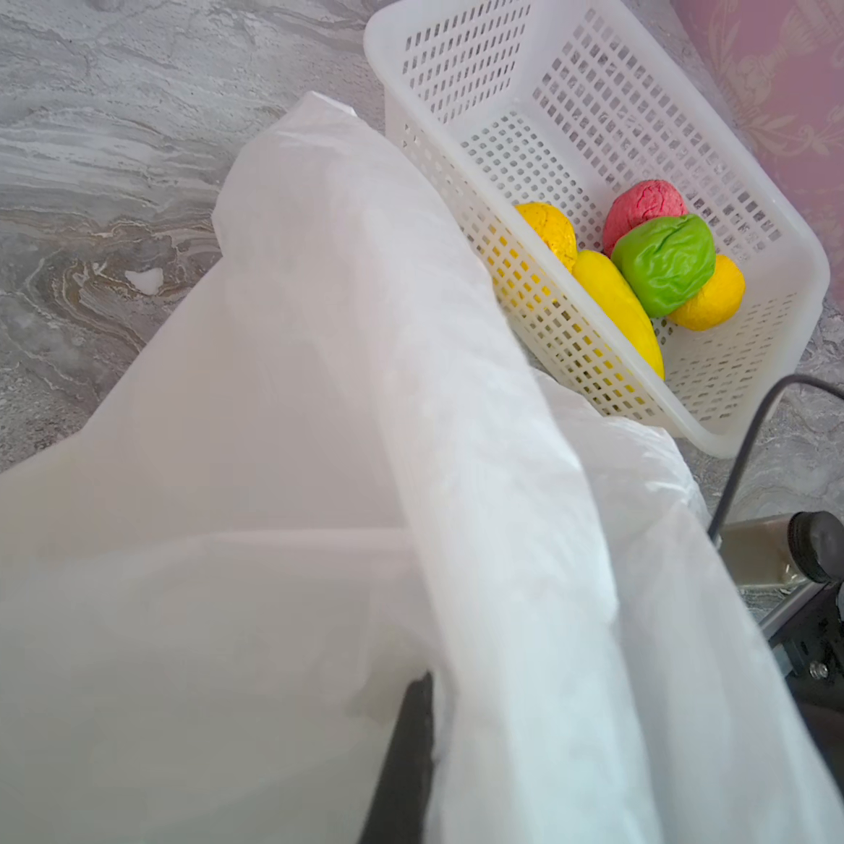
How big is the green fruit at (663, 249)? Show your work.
Physical size ≈ 6.6 cm
Edges: (646, 222), (693, 295)
Size in pixels = √((693 - 646)² + (295 - 222)²) = 87 px
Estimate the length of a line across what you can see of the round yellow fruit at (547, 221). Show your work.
Physical size ≈ 4.8 cm
Edges: (532, 203), (576, 255)
Size in pixels = √((576 - 532)² + (255 - 203)²) = 68 px
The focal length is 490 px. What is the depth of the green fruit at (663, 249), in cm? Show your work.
Depth = focal length · physical size / size in pixels = 490 · 6.6 / 87 = 37.2 cm
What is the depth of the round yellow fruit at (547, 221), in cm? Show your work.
Depth = focal length · physical size / size in pixels = 490 · 4.8 / 68 = 34.6 cm
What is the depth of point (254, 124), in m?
0.370
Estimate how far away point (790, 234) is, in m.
0.412
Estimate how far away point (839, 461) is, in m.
0.522
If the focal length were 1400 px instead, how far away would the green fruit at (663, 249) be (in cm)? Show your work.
Depth = focal length · physical size / size in pixels = 1400 · 6.6 / 87 = 106.2 cm
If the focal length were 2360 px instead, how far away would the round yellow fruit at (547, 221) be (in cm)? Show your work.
Depth = focal length · physical size / size in pixels = 2360 · 4.8 / 68 = 166.6 cm
